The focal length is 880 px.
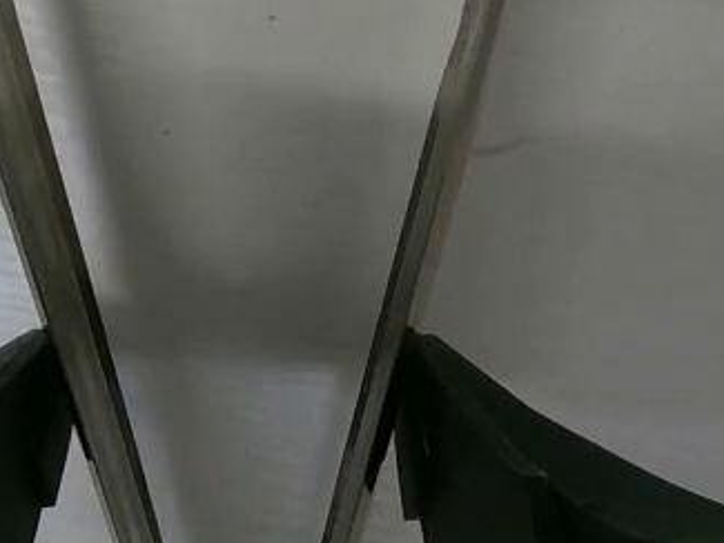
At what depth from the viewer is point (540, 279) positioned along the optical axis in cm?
14.9

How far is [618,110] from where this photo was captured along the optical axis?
138 millimetres

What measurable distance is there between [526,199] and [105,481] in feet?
0.28

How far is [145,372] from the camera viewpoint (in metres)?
0.15

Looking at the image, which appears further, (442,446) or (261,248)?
(261,248)

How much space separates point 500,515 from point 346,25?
0.244 ft

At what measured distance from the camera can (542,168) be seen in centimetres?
14.1

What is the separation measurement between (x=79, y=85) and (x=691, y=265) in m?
0.10

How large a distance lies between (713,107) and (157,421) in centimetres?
10.7

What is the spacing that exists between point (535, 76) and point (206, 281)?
63 mm

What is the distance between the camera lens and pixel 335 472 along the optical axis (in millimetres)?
164

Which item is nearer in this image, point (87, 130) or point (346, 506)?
point (87, 130)

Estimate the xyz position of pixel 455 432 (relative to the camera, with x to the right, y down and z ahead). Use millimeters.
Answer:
(12, 21, 114)

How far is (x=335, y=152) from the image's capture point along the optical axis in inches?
5.46

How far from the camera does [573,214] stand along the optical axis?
0.14 meters

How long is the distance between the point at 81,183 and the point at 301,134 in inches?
1.47

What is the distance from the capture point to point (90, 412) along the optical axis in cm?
14.1

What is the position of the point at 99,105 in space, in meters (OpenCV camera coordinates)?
(-0.042, -0.026, 0.134)

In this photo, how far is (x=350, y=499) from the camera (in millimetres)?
160

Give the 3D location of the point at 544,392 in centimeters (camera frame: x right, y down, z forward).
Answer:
(3.1, 2.1, 15.8)

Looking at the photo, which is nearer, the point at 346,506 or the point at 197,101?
the point at 197,101
